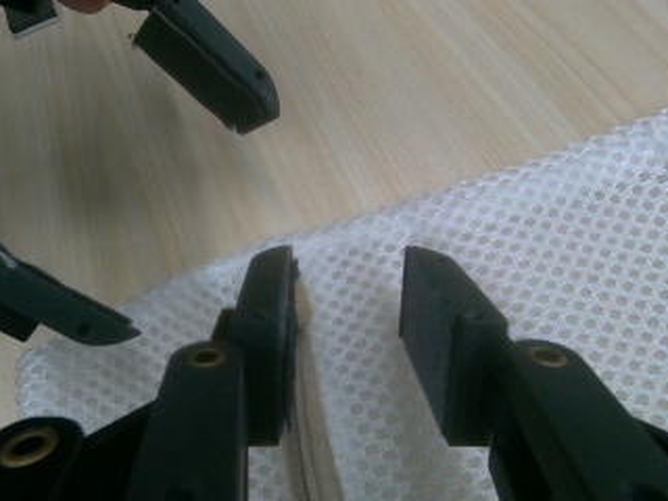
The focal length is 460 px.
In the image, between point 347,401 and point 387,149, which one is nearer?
point 347,401

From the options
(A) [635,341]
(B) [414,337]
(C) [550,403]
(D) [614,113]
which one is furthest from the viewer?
(D) [614,113]

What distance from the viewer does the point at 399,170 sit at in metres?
0.147

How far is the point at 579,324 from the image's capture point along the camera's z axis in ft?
0.405

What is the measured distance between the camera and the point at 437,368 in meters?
0.076

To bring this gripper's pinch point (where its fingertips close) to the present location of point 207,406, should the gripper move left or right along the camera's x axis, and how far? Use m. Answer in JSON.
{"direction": "left", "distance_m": 0.018}

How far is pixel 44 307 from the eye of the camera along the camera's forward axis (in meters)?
0.089

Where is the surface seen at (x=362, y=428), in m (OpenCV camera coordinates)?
(0.007, 0.047, 0.119)

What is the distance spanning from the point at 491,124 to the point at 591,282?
0.189 ft

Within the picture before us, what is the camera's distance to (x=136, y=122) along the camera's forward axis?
0.534 feet

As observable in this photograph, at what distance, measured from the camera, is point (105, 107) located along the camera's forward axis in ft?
0.547

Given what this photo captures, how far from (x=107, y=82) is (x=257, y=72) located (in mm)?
81

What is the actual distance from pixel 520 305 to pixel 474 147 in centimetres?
5.3

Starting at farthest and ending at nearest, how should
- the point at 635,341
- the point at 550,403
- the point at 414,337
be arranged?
the point at 635,341, the point at 414,337, the point at 550,403

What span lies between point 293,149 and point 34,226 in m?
0.094

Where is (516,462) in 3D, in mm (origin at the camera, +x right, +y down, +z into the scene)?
(24, 28, 60)

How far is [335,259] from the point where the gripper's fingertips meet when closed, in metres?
0.025

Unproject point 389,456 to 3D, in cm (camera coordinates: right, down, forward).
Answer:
(1.4, 5.2, 11.6)

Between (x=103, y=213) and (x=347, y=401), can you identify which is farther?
(x=103, y=213)

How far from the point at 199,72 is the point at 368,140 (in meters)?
0.058

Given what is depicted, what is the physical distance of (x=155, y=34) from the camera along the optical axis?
0.117m

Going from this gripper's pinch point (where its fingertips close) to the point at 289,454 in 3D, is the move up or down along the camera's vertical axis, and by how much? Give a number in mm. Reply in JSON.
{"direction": "down", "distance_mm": 47}

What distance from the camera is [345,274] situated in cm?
13.5

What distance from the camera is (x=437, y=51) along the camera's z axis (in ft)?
0.531

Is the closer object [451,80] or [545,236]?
[545,236]

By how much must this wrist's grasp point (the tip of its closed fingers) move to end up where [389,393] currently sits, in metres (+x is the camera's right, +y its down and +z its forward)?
(0.013, 0.032, 0.009)
